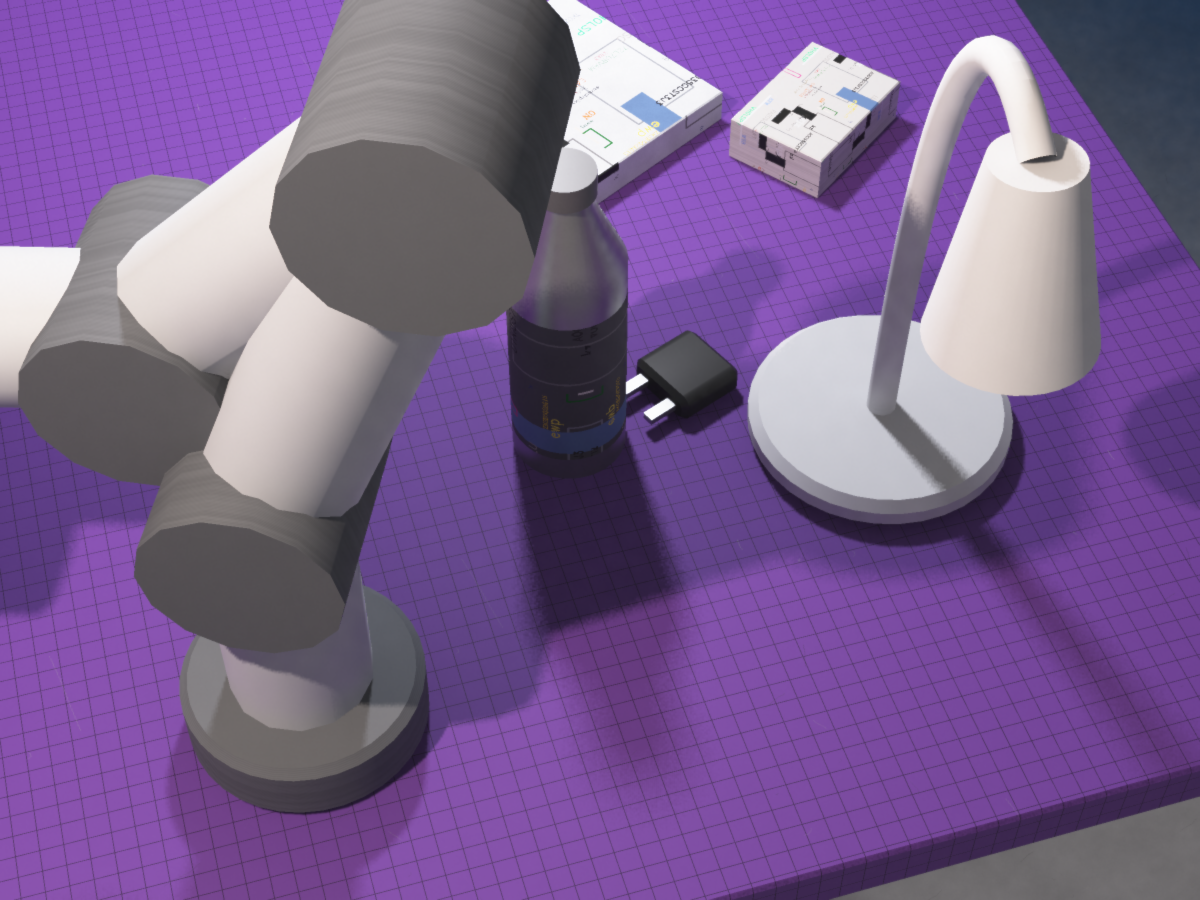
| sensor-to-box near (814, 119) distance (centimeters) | 119 |
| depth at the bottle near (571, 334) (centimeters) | 97 |
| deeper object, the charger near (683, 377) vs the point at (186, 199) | charger near (683, 377) |
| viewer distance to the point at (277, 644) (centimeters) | 84 |
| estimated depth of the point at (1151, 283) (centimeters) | 114 |
